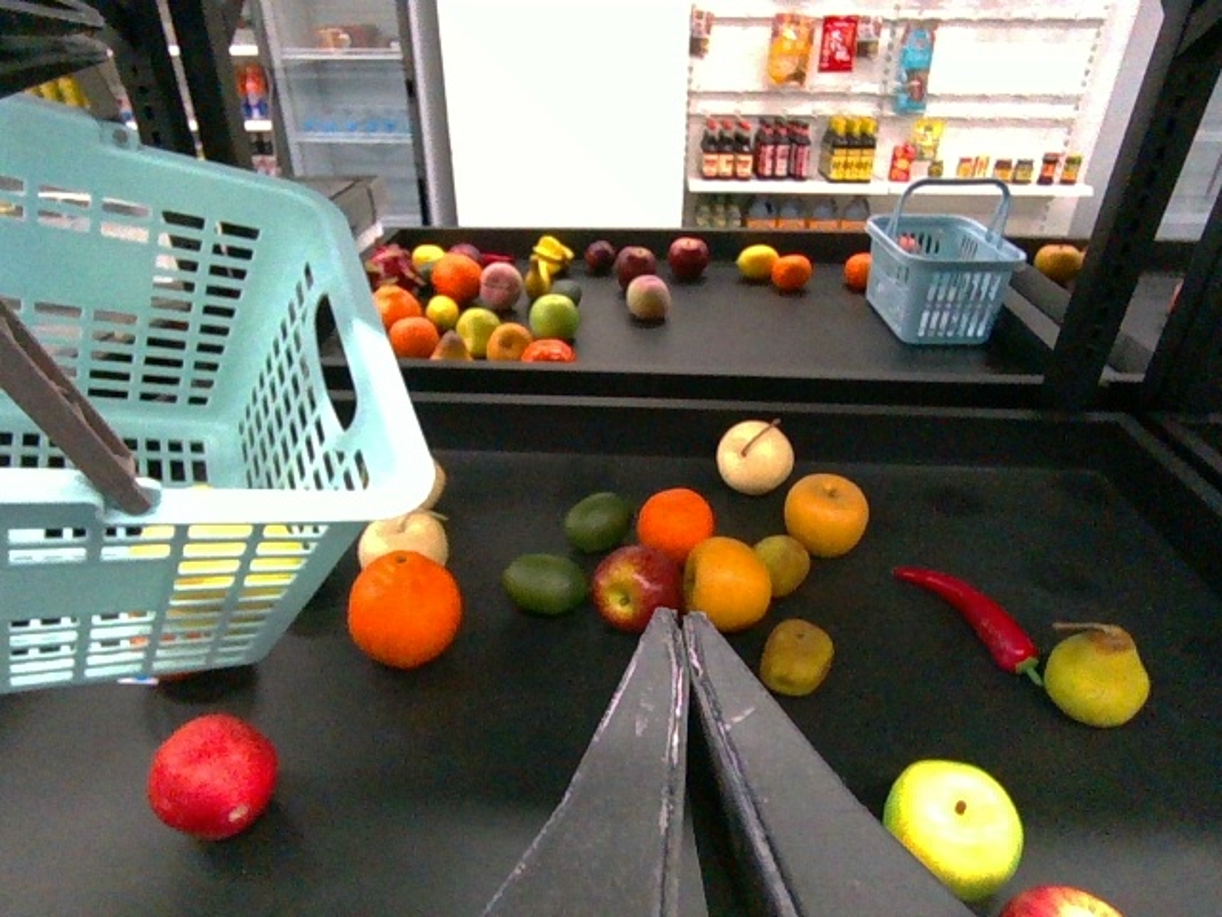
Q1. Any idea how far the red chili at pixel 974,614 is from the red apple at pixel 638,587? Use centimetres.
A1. About 32.1 cm

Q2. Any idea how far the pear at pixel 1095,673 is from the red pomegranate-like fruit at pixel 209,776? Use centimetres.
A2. About 66.6 cm

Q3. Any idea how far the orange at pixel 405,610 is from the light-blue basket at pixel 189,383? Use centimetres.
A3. About 24.0 cm

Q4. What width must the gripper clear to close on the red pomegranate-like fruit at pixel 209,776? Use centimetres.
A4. About 8.6 cm

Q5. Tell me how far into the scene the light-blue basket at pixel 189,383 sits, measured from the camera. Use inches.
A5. About 21.5 in

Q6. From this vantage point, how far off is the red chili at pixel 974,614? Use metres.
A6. About 0.711 m

